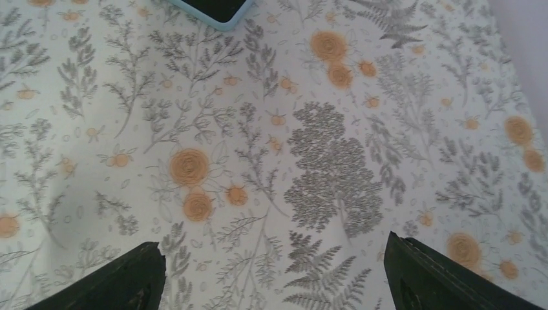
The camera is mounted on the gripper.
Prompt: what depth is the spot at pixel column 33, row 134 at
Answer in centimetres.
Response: Approx. 26.6 centimetres.

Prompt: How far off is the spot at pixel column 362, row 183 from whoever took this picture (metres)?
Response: Approx. 0.302 metres.

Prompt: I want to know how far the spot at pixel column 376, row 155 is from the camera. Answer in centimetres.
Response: Approx. 31.3 centimetres.

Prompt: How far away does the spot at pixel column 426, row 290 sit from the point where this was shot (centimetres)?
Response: Approx. 7.7 centimetres.

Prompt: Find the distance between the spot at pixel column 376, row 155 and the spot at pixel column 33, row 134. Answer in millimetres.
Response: Approx. 352 millimetres.

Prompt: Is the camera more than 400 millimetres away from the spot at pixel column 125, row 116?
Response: Nope.

